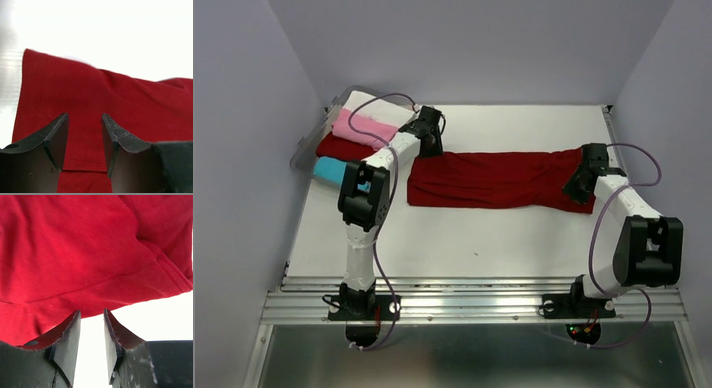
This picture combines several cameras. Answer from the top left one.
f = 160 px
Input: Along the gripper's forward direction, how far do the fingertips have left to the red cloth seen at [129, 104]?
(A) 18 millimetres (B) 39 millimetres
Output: B
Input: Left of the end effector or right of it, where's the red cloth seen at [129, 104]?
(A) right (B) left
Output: A
